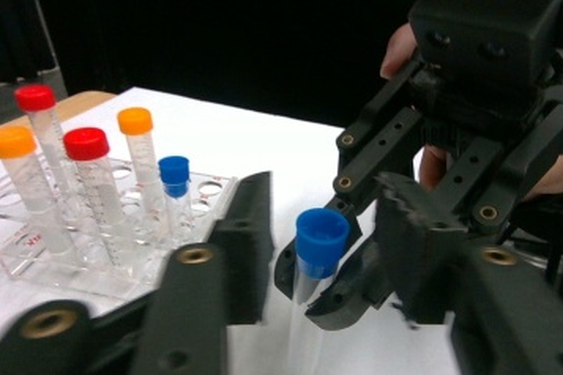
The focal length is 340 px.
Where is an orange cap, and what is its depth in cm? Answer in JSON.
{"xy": [11, 142], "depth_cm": 18.8}
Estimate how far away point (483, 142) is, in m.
0.128
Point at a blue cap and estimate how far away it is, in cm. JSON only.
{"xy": [322, 224], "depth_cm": 10.9}
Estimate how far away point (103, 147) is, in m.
0.186
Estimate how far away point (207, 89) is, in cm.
115.6
